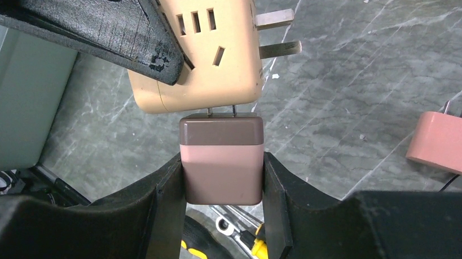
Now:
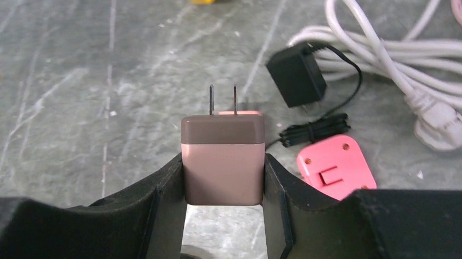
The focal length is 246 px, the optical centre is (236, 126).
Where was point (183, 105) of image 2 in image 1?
[364, 91]
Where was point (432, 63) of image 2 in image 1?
out of view
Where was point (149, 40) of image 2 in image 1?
[344, 13]
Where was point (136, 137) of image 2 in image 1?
[295, 108]
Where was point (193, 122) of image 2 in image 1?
moved
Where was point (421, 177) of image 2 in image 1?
out of view
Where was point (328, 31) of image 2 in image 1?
out of view
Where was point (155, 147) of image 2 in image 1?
[314, 125]
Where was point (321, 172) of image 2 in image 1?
out of view
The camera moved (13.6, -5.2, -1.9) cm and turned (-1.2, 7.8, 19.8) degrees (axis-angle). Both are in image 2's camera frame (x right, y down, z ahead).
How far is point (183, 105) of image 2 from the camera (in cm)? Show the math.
In image 1: (364, 91)
Lens distortion: small
With the camera's turn undone = (364, 91) rotated by (1.2, -7.8, -19.8) degrees = (306, 54)
Disparity in x = 306 - 183 = 123 px
Pixels from centre = 306 - 236 = 70 px
Depth = (focal length · move right - pixels from centre · move ahead) / disparity = (246 · 13.6 - 70 · (-1.9)) / 123 = (3345.6 - (-133)) / 123 = 3478.6 / 123 = 28.3 cm
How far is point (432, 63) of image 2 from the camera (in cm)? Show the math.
In image 1: out of view, so can't triangulate
Depth by eye ≈ 20.8 cm
